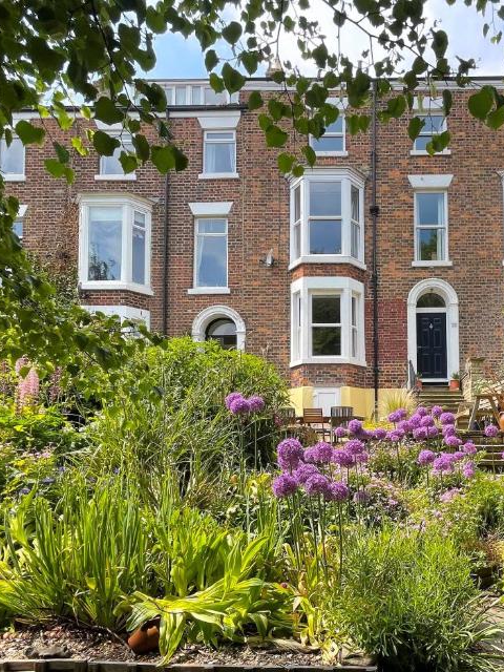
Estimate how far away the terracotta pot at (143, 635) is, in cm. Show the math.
Edges: (149, 620), (149, 654)
Real size ≈ 18.4 cm
Size in the image = 654 - 620 = 34 px
Focal length ≈ 630 px
Distance = focal length · real size / size in the image = 630 · 18.4 / 34 = 340.9 cm
